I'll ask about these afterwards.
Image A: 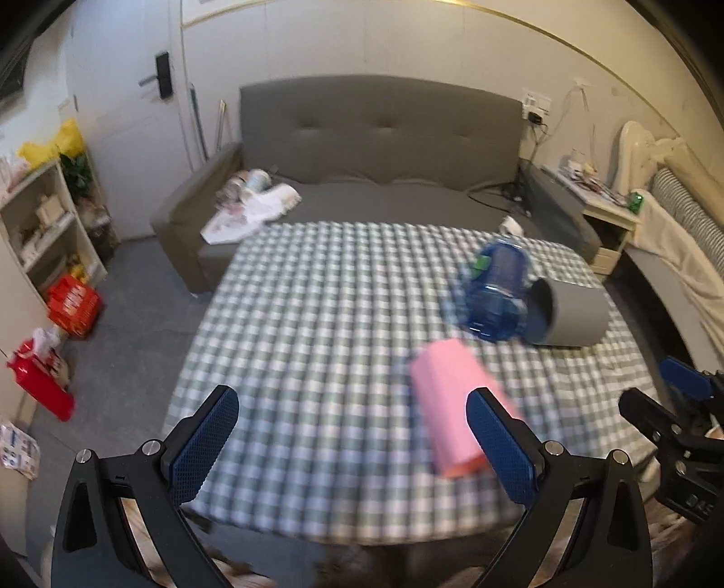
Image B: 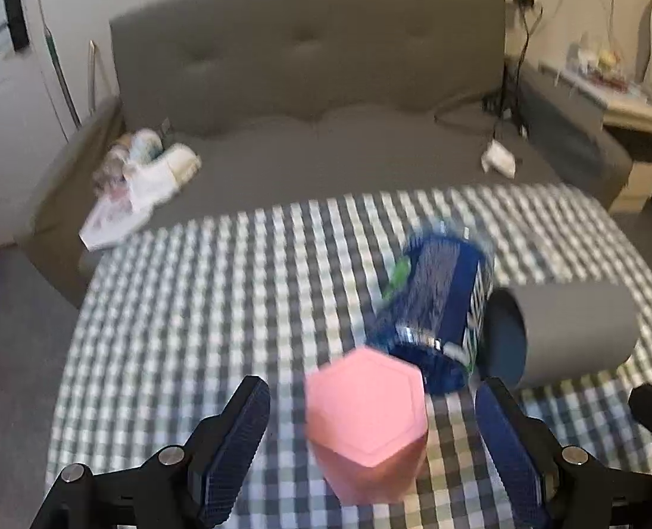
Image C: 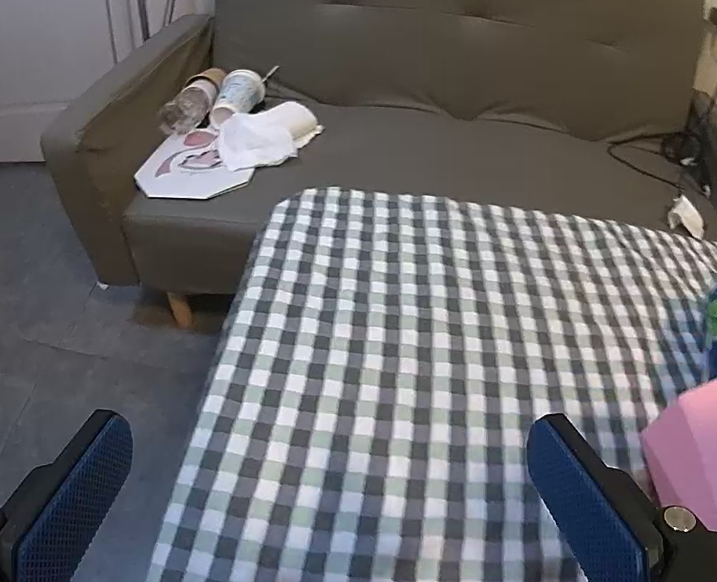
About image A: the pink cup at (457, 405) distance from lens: 17.6 centimeters
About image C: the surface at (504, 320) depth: 28.8 centimeters
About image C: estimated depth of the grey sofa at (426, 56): 94.8 centimeters
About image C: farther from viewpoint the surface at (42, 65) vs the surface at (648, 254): the surface at (42, 65)
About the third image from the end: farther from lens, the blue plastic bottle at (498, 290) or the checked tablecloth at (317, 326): the checked tablecloth
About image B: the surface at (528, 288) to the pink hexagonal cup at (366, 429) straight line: 13.7 centimeters
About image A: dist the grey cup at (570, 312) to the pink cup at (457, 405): 15.8 centimeters
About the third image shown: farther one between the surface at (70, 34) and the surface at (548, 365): the surface at (70, 34)
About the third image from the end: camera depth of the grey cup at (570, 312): 21.1 centimeters
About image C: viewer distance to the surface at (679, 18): 81.2 centimeters
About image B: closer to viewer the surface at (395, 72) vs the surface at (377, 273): the surface at (377, 273)
